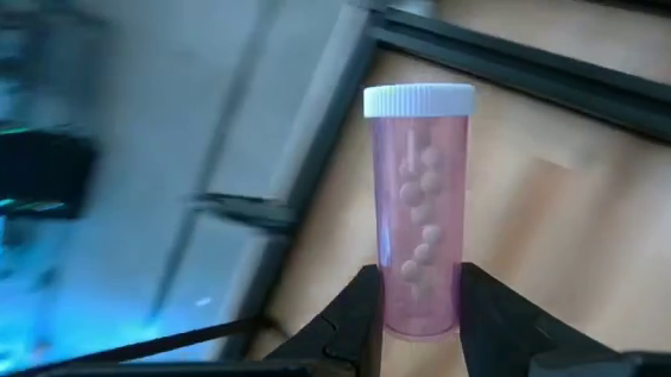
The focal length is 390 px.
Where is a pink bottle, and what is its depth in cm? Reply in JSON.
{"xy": [417, 113], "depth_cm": 8.4}
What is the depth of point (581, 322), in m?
0.19
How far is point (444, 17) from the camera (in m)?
0.24
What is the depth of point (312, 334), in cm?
6.7
